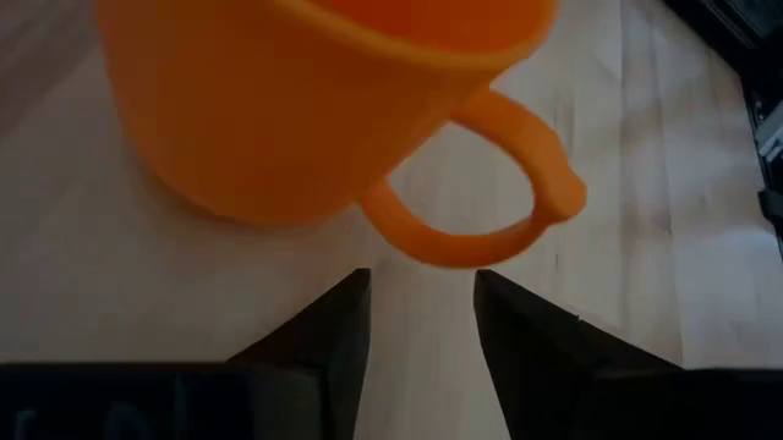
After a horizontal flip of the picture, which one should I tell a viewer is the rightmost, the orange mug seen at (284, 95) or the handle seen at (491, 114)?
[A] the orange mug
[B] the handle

[A] the orange mug

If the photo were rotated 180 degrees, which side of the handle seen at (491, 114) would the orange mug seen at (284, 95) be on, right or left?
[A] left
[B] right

[B] right

